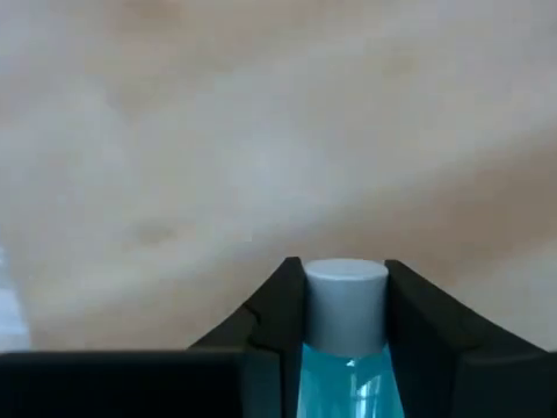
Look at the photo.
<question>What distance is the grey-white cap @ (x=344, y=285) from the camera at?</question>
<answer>roughly 8.5 centimeters</answer>
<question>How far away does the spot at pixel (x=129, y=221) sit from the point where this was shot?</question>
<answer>roughly 16.4 centimeters</answer>
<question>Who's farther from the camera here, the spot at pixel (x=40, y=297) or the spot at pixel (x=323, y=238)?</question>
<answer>the spot at pixel (x=40, y=297)</answer>
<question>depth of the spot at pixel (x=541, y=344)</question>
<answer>roughly 12.6 centimeters</answer>
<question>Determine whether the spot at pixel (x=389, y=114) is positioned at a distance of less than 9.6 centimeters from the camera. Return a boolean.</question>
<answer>false</answer>
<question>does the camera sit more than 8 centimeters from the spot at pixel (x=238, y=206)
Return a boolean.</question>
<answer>true</answer>
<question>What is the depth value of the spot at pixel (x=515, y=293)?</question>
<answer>roughly 12.8 centimeters</answer>
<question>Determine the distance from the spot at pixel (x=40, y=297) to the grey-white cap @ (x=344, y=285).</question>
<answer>roughly 14.8 centimeters</answer>
